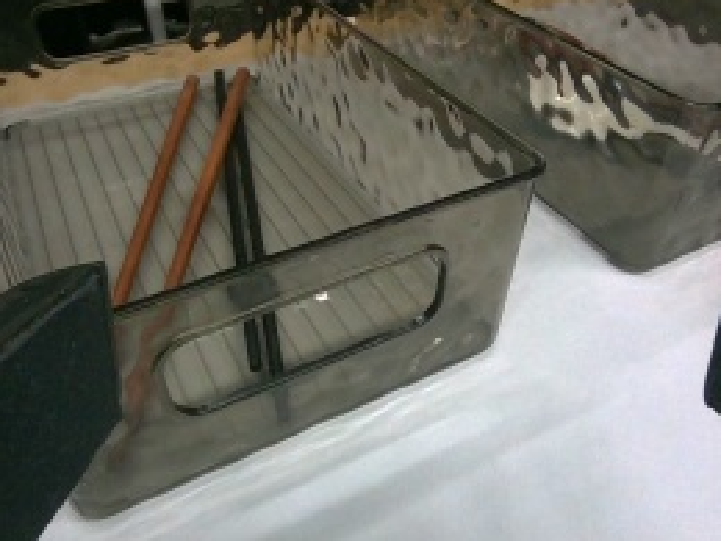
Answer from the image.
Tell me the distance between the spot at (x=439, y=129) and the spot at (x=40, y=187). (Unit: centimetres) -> About 19.9 centimetres apart.
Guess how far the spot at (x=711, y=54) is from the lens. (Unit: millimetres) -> Roughly 343 millimetres.
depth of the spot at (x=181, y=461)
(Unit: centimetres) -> Depth: 17.3 centimetres.
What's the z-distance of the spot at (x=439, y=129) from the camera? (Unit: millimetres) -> The camera is 218 millimetres from the spot at (x=439, y=129).
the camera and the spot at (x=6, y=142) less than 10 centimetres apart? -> no
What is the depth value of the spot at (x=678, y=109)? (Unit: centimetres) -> Roughly 20.4 centimetres from the viewpoint.
